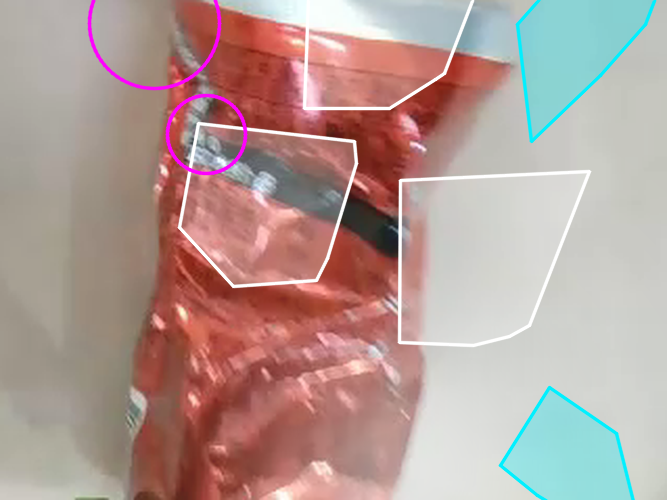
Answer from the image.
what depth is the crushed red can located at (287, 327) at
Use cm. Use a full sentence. The range from the camera to the crushed red can located at (287, 327) is 10.9 centimetres.
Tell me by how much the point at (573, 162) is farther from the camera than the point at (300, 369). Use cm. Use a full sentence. Subtracting the depth of the point at (300, 369) from that of the point at (573, 162) gives 6.7 centimetres.
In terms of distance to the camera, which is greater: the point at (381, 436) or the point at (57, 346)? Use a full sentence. Of the point at (381, 436) and the point at (57, 346), the one sitting further away is the point at (57, 346).
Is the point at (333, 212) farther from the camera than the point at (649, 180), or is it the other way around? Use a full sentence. Of the two, the point at (333, 212) and the point at (649, 180), the farther is the point at (649, 180).
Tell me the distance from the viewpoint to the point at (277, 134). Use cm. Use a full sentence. The distance between the lens and the point at (277, 134) is 9.9 centimetres.
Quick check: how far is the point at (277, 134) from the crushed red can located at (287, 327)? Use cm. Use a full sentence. As the crow flies, the point at (277, 134) to the crushed red can located at (287, 327) is 2.8 centimetres.
